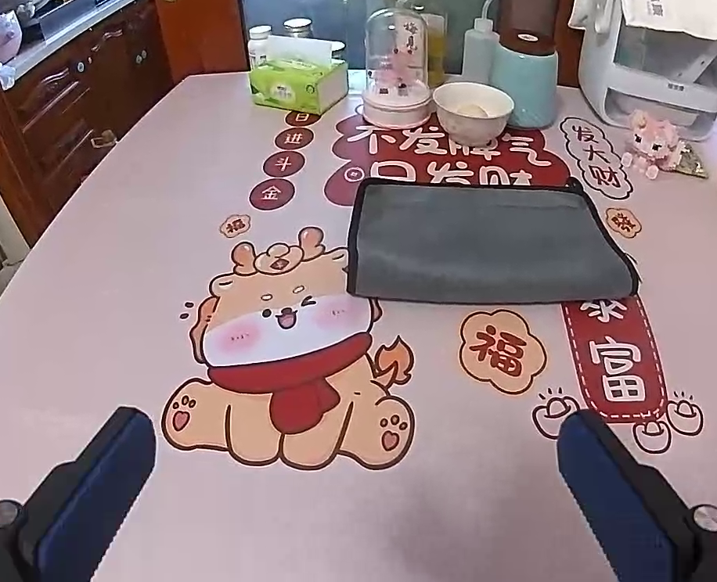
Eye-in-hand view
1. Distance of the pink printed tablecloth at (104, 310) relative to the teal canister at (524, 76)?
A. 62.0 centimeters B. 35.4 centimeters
A. 62.0 centimeters
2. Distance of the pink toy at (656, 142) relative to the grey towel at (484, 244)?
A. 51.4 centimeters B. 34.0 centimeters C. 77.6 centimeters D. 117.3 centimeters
B. 34.0 centimeters
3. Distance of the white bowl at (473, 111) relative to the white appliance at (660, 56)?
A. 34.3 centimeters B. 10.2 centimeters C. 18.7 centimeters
A. 34.3 centimeters
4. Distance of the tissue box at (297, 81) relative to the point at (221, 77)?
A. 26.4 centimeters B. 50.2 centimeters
A. 26.4 centimeters
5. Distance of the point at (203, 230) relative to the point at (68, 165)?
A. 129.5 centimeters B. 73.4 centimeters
A. 129.5 centimeters
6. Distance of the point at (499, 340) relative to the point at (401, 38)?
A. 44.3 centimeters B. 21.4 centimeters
A. 44.3 centimeters
